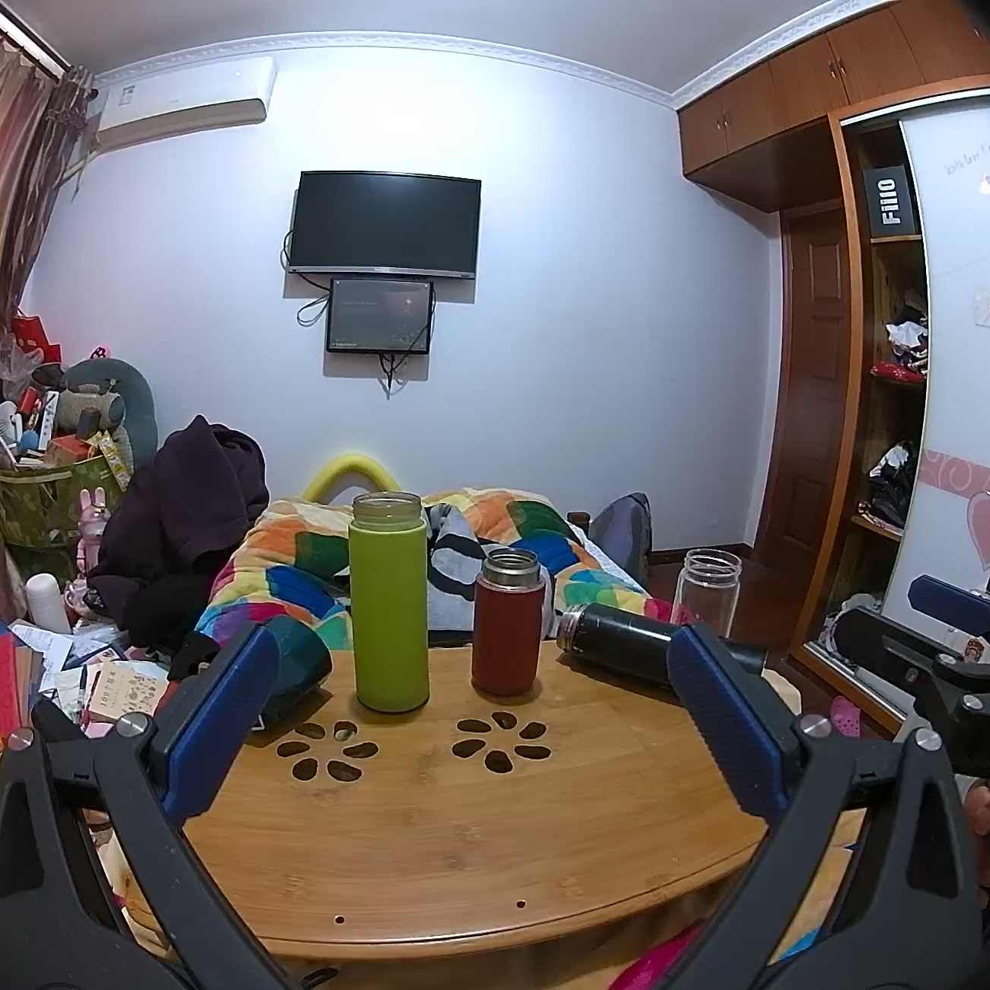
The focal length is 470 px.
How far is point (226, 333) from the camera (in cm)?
162.0
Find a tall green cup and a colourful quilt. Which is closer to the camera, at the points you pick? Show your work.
Tall green cup: pixel (388, 538), depth ≈ 33.6 cm
Colourful quilt: pixel (285, 569), depth ≈ 82.7 cm
Compare the depths: 33.6 < 82.7
Closer: tall green cup
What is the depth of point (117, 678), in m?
0.55
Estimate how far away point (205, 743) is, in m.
0.07
